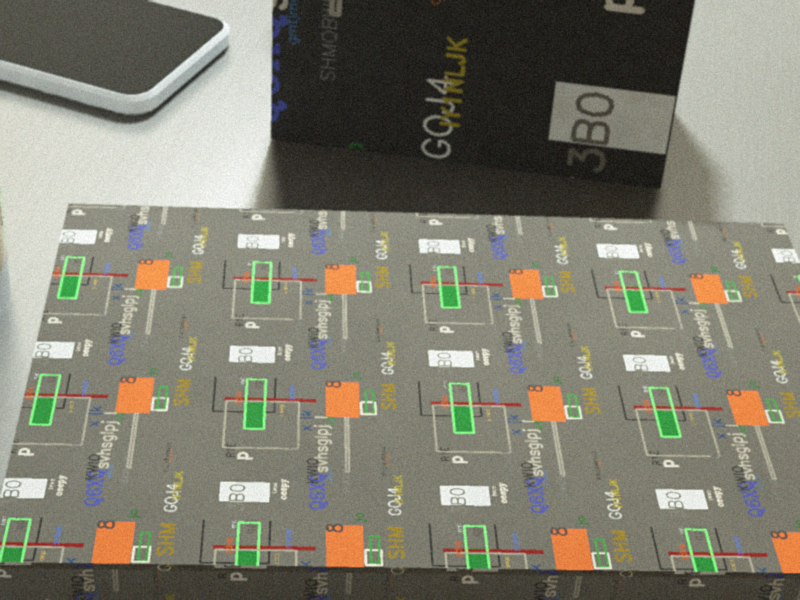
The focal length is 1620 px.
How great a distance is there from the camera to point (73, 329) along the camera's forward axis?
0.45 meters

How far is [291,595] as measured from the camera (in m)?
0.39

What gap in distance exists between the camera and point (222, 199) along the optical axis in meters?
0.54

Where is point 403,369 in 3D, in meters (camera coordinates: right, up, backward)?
(0.001, -0.019, -0.443)

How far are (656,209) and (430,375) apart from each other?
14.5 centimetres

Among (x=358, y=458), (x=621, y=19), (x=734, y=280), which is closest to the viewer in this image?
(x=358, y=458)

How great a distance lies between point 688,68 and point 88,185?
0.24 meters

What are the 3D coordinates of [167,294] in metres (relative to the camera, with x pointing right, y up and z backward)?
(-0.067, 0.002, -0.464)

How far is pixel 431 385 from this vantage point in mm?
438

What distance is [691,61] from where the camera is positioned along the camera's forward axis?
641 mm

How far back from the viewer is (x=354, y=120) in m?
0.56

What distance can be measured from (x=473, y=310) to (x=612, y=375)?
0.151 feet

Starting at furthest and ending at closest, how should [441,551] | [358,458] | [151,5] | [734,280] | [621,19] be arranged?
[151,5] → [621,19] → [734,280] → [358,458] → [441,551]

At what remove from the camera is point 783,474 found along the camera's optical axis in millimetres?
417

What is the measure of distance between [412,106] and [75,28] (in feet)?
0.47

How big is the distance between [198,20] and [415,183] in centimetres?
12.8

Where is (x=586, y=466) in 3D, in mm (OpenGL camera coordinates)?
(48, -43, -415)

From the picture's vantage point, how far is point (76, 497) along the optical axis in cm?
39.5

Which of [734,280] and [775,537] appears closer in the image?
[775,537]

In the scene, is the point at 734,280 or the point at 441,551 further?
the point at 734,280

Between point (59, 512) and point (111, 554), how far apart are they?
0.77 inches

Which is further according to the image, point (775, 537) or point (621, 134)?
point (621, 134)

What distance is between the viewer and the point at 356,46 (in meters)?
0.55
